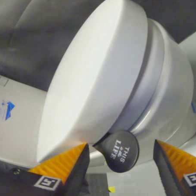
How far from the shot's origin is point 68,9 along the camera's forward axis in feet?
1.242

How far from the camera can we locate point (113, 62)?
0.105 meters

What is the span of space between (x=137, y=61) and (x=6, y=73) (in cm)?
70.6

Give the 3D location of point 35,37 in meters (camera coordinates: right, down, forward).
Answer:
(-0.251, -0.258, 0.465)

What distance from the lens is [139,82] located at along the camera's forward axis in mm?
116

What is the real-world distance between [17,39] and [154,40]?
1.828 feet

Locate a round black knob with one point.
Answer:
(119,150)

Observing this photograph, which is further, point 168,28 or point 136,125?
point 168,28

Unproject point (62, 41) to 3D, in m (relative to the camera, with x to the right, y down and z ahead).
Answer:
(-0.141, -0.240, 0.488)

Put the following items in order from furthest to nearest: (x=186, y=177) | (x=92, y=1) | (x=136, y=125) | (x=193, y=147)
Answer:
(x=92, y=1), (x=193, y=147), (x=136, y=125), (x=186, y=177)

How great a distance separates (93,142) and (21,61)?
0.585m

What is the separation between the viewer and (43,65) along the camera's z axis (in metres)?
0.583

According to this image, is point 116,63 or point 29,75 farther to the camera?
point 29,75

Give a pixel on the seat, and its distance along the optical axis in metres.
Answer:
(149, 72), 0.115 metres

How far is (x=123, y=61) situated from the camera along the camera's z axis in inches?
4.19

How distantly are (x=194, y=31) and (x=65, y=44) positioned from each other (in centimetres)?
53.7

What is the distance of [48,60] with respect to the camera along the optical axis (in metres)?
0.561

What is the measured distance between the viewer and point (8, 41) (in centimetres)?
46.0

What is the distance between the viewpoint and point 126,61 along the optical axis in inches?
4.21
